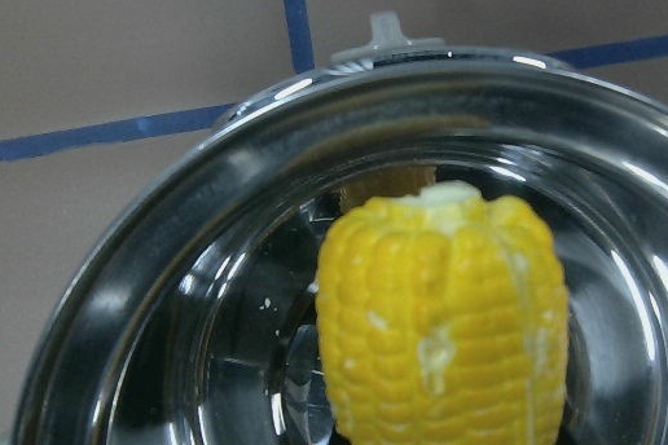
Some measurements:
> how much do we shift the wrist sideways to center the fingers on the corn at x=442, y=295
0.4 centimeters left
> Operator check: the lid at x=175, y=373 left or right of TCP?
Left
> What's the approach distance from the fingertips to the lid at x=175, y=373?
About 5.2 centimeters
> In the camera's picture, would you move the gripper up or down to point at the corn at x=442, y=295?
Up
